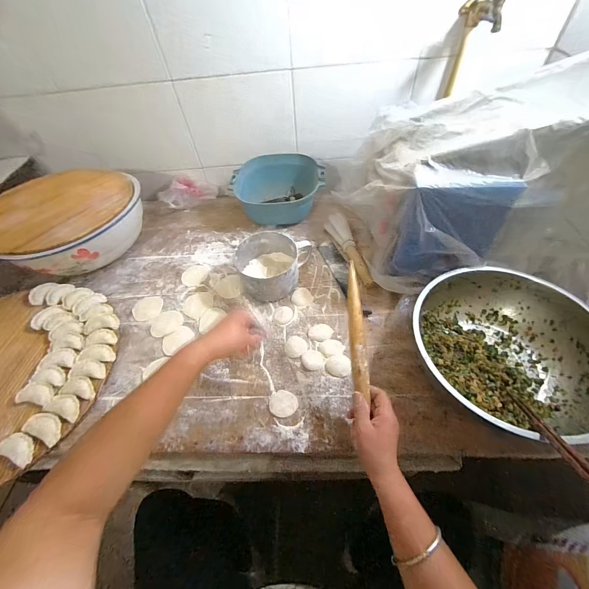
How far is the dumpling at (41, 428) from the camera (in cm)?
48.9
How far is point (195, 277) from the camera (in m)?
0.72
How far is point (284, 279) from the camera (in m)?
0.62
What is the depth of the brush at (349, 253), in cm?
72.7
